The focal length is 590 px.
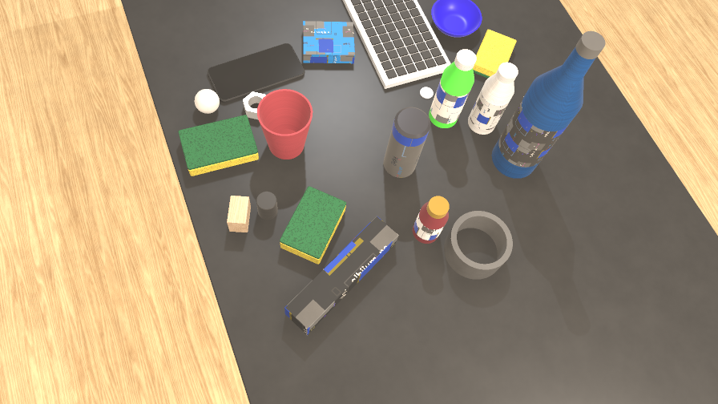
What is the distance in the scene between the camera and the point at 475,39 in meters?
1.100

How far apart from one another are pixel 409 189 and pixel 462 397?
326mm

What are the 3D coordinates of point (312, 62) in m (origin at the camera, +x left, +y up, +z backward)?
(0.081, 0.244, -1.045)

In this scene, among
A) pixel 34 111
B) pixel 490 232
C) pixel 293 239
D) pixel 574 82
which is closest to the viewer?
pixel 574 82

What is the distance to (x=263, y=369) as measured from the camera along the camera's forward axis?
824 mm

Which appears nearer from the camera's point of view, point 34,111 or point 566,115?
point 566,115

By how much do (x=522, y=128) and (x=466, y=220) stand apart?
0.159 meters

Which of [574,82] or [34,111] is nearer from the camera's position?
[574,82]

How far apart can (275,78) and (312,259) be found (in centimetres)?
33.3

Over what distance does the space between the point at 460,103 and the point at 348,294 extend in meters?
0.351

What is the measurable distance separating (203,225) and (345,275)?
23.5 cm

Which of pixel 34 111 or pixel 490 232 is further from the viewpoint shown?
pixel 34 111

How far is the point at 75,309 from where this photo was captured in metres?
1.644

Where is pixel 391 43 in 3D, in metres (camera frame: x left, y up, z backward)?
(-0.058, 0.282, -1.057)

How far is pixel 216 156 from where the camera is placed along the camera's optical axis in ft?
3.027

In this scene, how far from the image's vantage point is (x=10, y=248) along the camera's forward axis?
5.570 feet

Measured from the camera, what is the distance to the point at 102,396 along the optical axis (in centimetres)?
155.9

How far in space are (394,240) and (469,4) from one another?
19.68 inches

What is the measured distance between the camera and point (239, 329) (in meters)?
0.844

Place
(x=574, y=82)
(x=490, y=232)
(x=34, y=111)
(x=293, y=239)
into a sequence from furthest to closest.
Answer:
1. (x=34, y=111)
2. (x=490, y=232)
3. (x=293, y=239)
4. (x=574, y=82)

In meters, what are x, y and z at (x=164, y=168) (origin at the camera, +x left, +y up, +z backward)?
(0.603, 0.103, -1.844)

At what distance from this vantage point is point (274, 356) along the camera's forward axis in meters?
0.833

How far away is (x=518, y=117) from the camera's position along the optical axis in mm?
875
